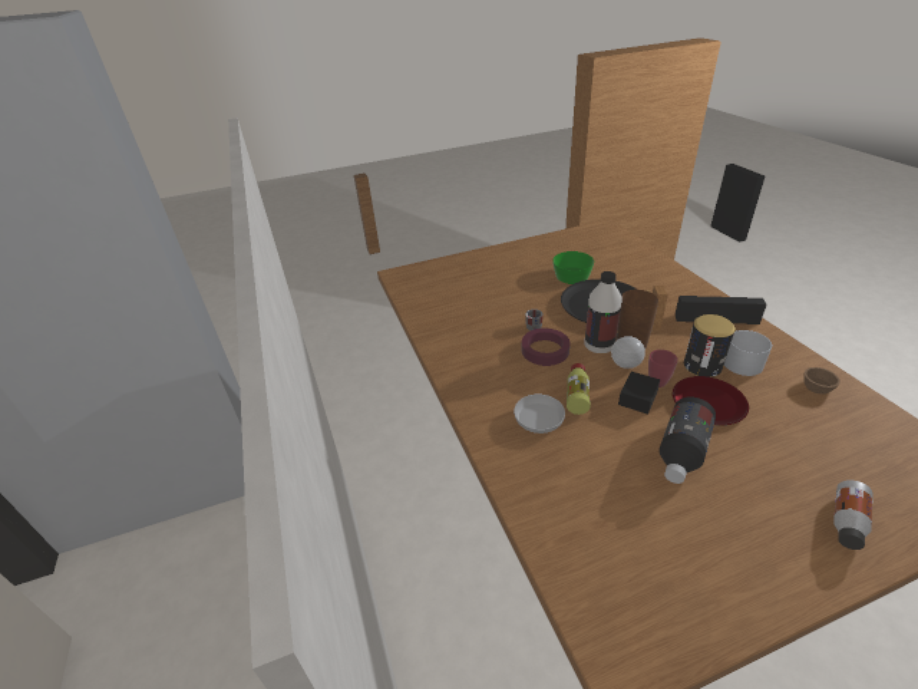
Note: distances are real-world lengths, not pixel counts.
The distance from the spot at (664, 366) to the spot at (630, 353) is 7.5 cm.
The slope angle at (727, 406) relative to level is 1 deg.
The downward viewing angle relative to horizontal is 37 deg.
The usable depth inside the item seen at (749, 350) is 5.6 cm.
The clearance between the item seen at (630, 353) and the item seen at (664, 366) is 1.8 cm.
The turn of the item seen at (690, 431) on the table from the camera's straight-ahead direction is 33 deg.
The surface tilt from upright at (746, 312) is 1 deg.
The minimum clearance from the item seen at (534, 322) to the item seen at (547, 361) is 2.2 cm.
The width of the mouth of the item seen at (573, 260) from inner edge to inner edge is 10.5 cm.
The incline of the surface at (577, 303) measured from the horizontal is 2 deg.
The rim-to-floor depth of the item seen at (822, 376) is 2.0 cm.
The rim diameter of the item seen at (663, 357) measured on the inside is 4.7 cm.
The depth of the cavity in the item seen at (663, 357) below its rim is 5.9 cm.
